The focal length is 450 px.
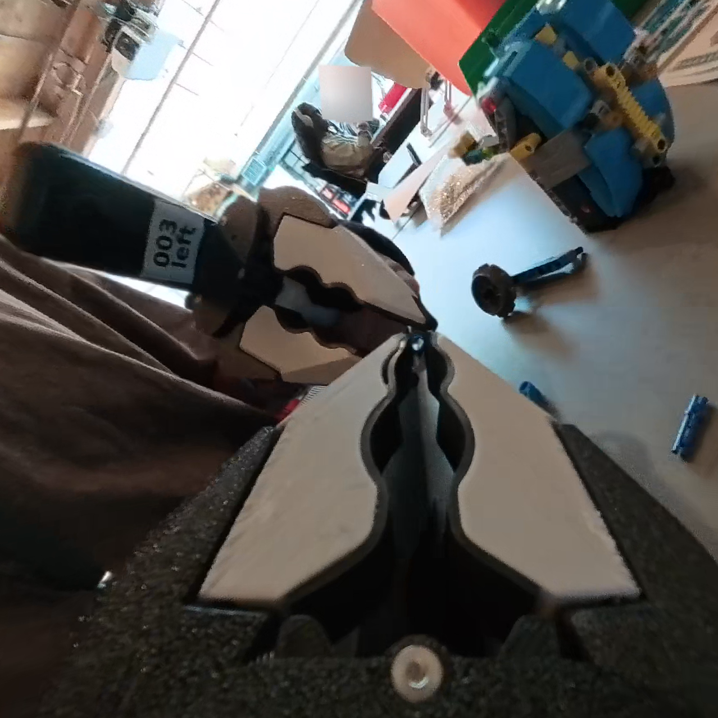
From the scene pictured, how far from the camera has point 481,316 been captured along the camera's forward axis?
35.2cm

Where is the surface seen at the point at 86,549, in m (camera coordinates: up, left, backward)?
(-0.092, 0.127, -0.235)

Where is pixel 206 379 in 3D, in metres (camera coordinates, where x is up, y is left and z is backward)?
(-0.020, 0.129, -0.427)

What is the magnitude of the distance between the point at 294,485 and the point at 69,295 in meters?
0.37

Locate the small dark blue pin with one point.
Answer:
(416, 345)

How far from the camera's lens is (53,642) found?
20.4cm

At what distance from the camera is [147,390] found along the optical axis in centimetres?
31.8

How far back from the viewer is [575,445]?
0.08 m

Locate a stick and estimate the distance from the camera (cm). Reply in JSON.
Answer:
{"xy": [551, 269], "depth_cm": 28.3}

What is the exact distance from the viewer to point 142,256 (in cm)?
24.1

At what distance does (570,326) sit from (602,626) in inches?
8.74

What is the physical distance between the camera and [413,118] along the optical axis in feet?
9.25

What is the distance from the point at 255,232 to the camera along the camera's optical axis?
22.9cm

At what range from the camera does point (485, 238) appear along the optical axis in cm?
44.9
